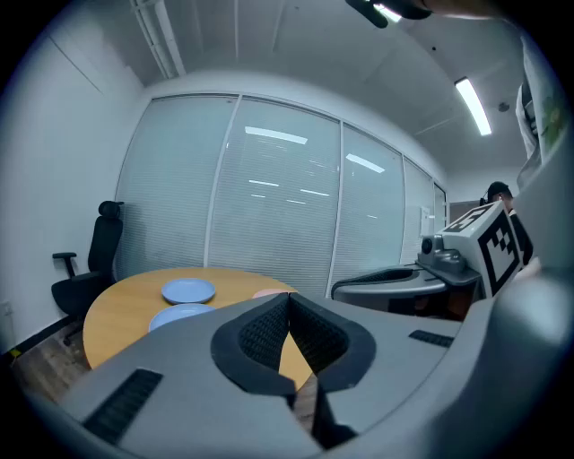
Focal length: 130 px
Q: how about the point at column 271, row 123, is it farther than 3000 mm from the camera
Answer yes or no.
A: No
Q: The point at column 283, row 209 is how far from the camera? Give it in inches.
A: 48.0 in
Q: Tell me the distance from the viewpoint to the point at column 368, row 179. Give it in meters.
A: 1.484 m
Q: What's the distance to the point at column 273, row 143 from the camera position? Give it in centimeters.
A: 119.1 cm
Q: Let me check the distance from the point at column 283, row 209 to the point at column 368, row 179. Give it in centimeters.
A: 114.8 cm
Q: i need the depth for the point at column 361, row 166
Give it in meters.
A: 1.462 m
